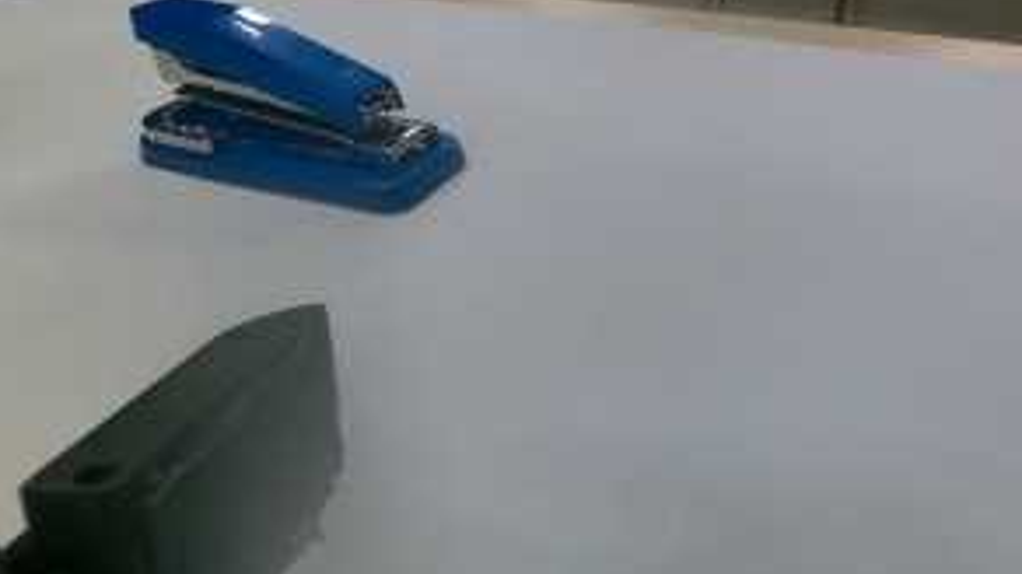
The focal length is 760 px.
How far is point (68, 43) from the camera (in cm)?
43.3
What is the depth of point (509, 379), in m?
0.202
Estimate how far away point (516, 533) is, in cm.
16.4
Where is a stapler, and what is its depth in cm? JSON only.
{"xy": [278, 124], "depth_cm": 28.7}
